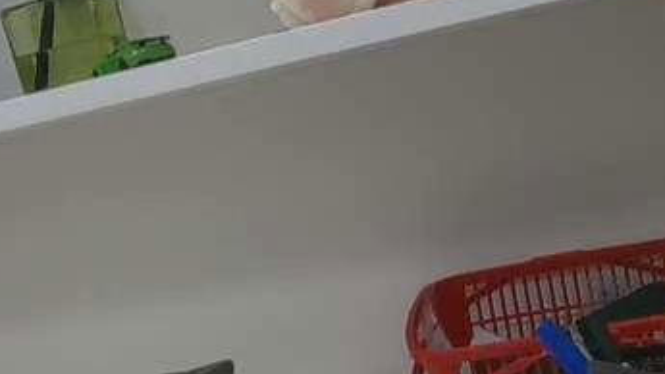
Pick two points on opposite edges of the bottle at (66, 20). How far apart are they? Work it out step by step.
True size ≈ 9.8 cm
Edges: (6, 36), (120, 7)
Size in the image = √((120 − 6)² + (36 − 7)²) = 118 px
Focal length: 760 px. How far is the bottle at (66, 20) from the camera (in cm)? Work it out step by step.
Depth = focal length × true size ÷ size in the image = 760 × 9.8 ÷ 118 = 63.1 cm
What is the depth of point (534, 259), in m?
0.664
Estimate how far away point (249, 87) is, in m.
0.664
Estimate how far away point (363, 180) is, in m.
0.670
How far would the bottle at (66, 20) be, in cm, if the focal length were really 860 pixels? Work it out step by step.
Depth = focal length × true size ÷ size in the image = 860 × 9.8 ÷ 118 = 71.4 cm
